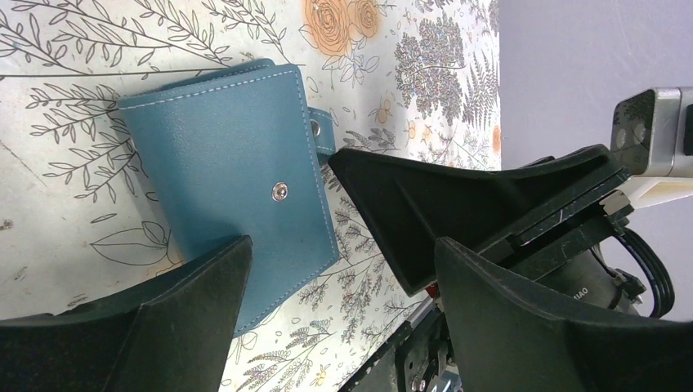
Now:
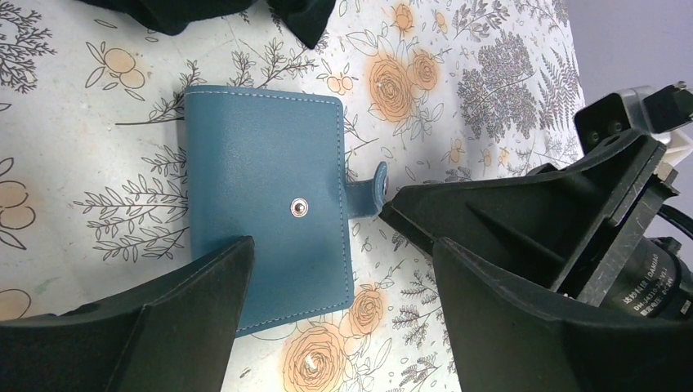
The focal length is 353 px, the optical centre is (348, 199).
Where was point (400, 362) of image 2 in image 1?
[290, 321]
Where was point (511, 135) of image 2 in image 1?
[437, 116]
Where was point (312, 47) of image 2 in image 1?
out of view
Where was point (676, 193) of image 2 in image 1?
moved
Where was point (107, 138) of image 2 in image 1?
out of view
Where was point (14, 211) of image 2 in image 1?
out of view
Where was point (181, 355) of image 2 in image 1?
on the gripper
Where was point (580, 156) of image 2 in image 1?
[490, 159]
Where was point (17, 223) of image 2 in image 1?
out of view
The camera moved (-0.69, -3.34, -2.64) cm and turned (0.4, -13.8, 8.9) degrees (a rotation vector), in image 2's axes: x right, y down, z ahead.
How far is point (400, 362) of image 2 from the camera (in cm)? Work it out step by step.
Same point in image 1: (290, 321)
Lens distortion: small
With the camera's turn undone = (290, 321) rotated by (-0.4, 13.8, -8.9) degrees = (395, 324)
Parallax in y = 324 − 362 = -38 px
Pixels from centre = 324 − 199 = 125 px
Depth = (focal length × move down − pixels from centre × move ahead) ÷ parallax = (353 × (-3.34) − 125 × (-2.64)) ÷ (-38) = (-1179.02 − (-330)) ÷ (-38) = -849.02 ÷ (-38) = 22.3 cm
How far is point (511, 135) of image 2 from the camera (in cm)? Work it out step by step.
Same point in image 1: (437, 116)
Lens distortion: small
With the camera's turn undone = (437, 116) rotated by (-0.4, 13.8, -8.9) degrees = (519, 90)
Parallax in y = 90 − 135 = -45 px
Pixels from centre = 90 − 199 = -109 px
Depth = (focal length × move down − pixels from centre × move ahead) ÷ parallax = (353 × (-3.34) − (-109) × (-2.64)) ÷ (-45) = (-1179.02 − 287.76) ÷ (-45) = -1466.78 ÷ (-45) = 32.6 cm
